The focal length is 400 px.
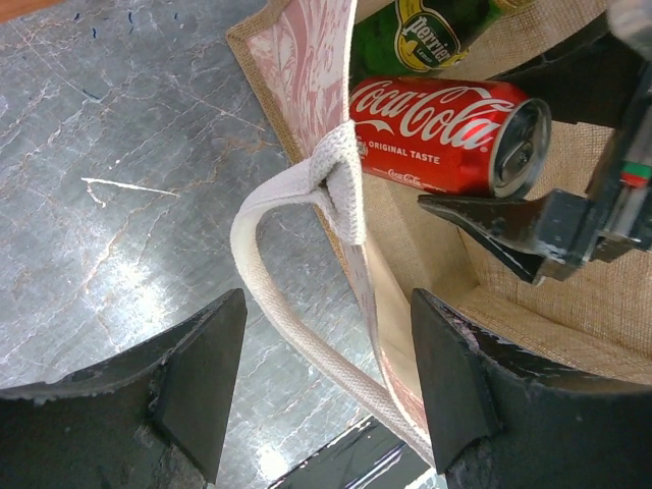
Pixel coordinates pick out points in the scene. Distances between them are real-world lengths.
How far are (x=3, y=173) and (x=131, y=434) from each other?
30.0 cm

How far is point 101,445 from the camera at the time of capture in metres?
0.057

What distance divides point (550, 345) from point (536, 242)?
226 mm

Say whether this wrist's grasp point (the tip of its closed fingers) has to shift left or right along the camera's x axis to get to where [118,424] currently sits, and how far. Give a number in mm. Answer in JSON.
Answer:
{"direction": "left", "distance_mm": 30}

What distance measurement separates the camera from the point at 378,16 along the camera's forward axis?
0.265 meters

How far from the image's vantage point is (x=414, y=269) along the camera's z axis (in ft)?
1.340

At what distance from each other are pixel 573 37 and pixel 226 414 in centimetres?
20.3

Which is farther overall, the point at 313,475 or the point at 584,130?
the point at 313,475

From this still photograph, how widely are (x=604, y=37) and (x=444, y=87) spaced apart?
0.236 ft

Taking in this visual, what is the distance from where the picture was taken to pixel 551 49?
0.183 metres

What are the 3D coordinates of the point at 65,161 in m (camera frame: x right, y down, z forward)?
(-0.195, -0.060, 0.287)

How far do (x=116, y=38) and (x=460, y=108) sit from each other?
25.4 cm

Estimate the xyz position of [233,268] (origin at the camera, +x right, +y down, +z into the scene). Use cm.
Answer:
(-8.5, 2.1, 34.5)

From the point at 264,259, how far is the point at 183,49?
179mm

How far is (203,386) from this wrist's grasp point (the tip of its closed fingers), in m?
0.061

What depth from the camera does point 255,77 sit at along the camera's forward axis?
1.061 feet

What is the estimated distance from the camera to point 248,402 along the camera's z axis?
0.371 metres

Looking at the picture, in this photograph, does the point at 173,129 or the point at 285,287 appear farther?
the point at 285,287

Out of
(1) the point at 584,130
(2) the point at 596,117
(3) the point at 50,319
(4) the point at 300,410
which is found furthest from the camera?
(4) the point at 300,410

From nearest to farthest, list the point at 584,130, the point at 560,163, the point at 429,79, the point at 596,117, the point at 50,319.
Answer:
the point at 596,117 → the point at 429,79 → the point at 584,130 → the point at 560,163 → the point at 50,319

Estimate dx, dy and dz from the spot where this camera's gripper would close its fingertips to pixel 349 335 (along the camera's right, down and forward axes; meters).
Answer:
(0.020, 0.073, 0.249)

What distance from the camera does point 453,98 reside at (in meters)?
0.196

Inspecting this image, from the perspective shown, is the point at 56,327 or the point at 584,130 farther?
the point at 56,327

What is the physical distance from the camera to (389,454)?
0.438 m

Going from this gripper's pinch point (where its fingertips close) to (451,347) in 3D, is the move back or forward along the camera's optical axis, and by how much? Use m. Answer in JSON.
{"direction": "back", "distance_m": 0.050}

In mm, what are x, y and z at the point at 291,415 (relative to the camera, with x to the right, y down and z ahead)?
(-40, 169, 390)

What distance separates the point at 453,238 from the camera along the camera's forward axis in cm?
41.8
